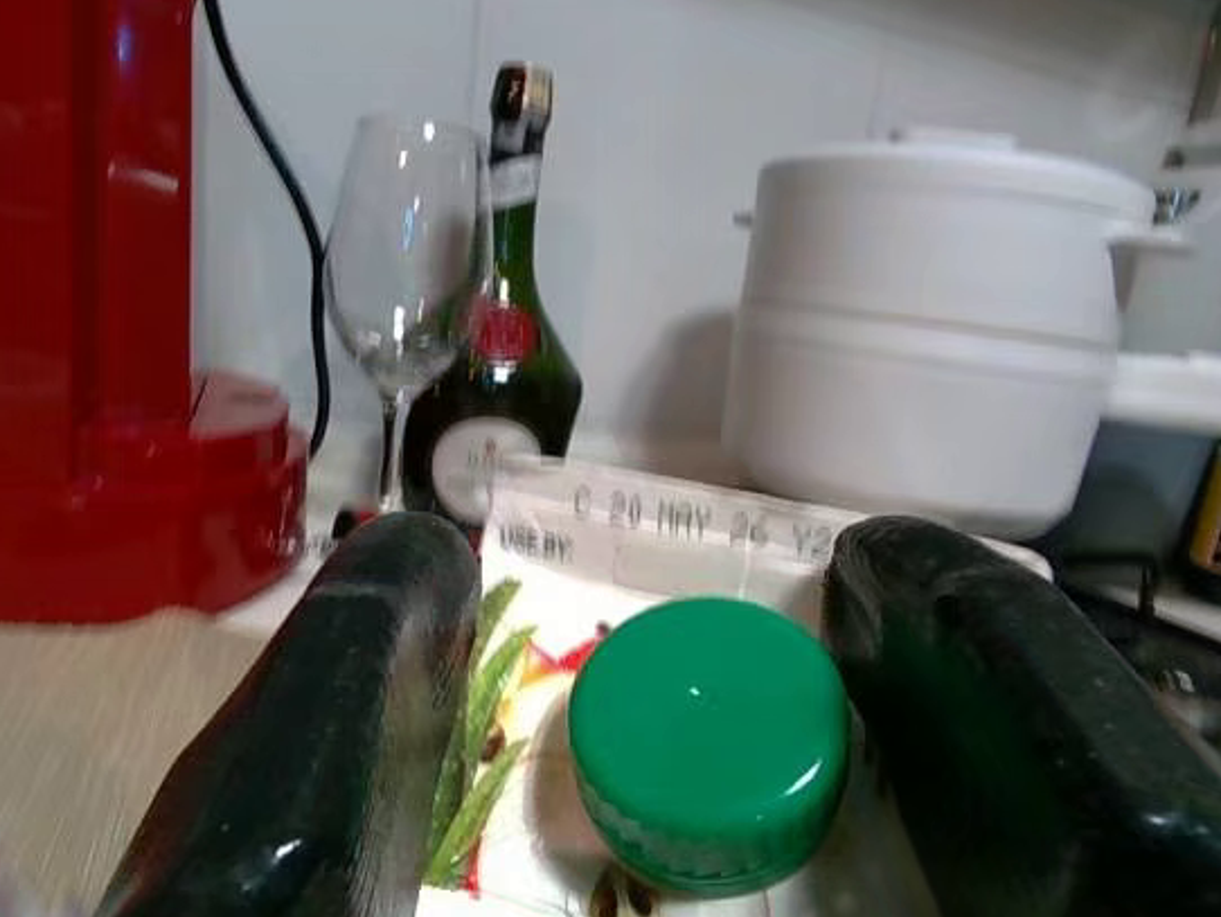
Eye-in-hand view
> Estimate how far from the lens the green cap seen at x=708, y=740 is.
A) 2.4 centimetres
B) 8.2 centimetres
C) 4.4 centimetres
B)
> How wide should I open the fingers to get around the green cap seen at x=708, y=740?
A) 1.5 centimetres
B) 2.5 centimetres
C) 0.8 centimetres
B)
